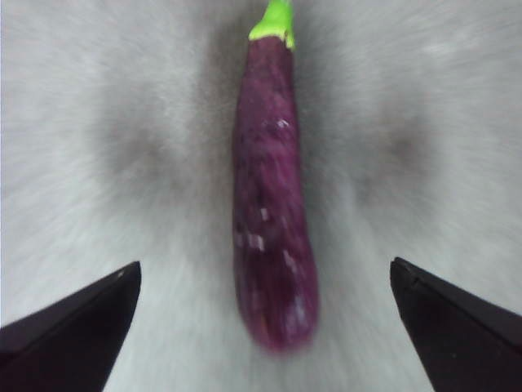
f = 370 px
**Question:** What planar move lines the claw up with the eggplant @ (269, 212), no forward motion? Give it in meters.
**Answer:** 0.001m right / 0.004m up

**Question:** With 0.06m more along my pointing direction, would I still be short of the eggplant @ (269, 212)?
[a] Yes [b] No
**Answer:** [b] No

